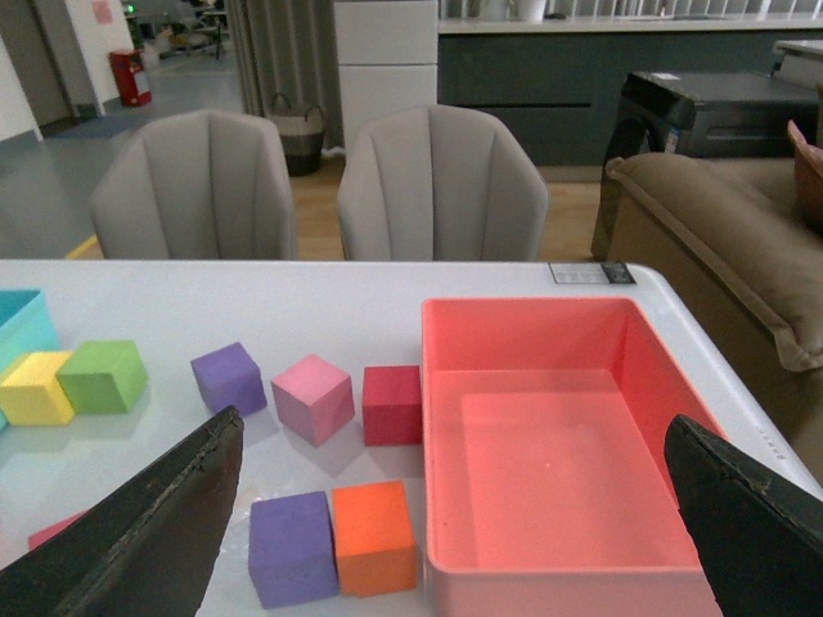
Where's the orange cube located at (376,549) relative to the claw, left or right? My answer: left.
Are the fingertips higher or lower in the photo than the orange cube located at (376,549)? The fingertips are higher in the photo.
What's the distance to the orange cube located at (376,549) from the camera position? It's 15.0 in away.
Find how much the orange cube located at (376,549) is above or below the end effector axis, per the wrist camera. Shift 10.8 in down to line up.
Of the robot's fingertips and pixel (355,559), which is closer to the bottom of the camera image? Pixel (355,559) is nearer the bottom of the camera image than the robot's fingertips.
